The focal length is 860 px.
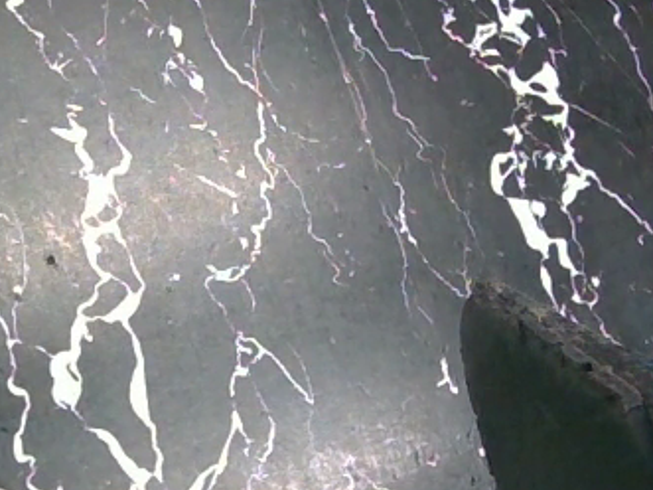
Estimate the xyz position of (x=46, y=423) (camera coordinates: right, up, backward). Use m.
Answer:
(-0.103, -0.066, -0.307)

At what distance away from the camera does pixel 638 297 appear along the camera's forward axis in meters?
0.42

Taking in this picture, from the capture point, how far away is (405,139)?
386mm

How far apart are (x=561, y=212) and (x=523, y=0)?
0.10 metres

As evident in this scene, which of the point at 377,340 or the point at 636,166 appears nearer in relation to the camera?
the point at 377,340

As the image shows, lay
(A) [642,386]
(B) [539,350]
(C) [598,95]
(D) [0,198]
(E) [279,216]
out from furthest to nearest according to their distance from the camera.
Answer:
(C) [598,95]
(E) [279,216]
(D) [0,198]
(B) [539,350]
(A) [642,386]

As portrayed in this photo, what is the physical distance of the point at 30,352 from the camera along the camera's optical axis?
30.8cm

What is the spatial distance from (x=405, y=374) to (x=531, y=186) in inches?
4.32

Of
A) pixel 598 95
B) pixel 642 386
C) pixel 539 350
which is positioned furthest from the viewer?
pixel 598 95

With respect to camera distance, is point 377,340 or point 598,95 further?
point 598,95

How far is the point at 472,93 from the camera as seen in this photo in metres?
0.40

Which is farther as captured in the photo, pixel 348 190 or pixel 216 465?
pixel 348 190

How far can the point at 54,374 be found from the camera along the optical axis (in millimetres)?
310

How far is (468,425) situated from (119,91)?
0.664ft

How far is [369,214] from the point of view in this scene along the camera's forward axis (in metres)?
0.37

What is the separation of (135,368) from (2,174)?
0.09 meters

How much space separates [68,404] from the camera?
31.1 cm

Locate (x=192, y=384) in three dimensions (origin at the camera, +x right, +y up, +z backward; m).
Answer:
(-0.053, -0.054, -0.331)

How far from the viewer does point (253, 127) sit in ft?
1.17

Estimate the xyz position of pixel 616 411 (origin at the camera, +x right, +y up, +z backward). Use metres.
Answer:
(0.031, -0.018, -0.098)

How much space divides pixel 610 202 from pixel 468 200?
78mm

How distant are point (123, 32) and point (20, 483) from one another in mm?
180

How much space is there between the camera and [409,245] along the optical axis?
37.9cm
